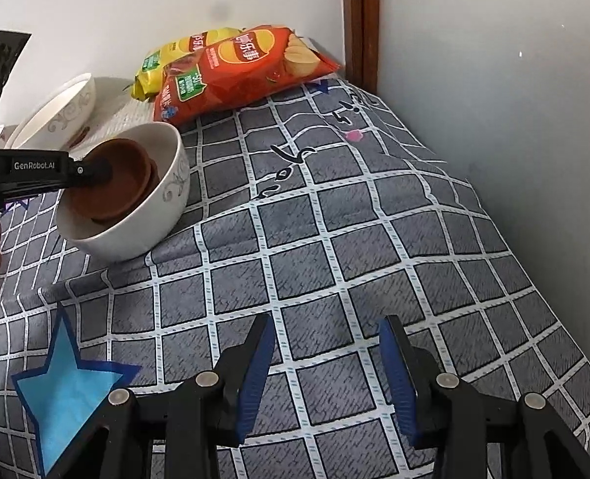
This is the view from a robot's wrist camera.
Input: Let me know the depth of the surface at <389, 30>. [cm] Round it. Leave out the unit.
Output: 38
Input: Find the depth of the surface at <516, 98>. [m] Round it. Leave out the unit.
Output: 0.20
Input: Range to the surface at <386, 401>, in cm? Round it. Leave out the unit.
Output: 14
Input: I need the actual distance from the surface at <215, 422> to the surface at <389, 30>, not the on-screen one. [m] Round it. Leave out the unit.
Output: 0.52
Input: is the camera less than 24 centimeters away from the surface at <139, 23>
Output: No
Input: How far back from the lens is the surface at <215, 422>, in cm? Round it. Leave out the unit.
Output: 7
